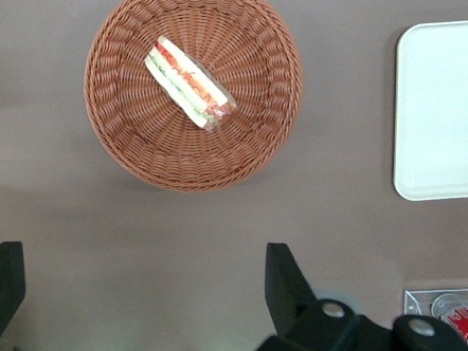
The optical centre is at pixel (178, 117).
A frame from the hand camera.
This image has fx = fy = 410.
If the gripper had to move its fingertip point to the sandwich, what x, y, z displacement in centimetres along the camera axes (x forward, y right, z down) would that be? (34.5, 2.5, -9.6)
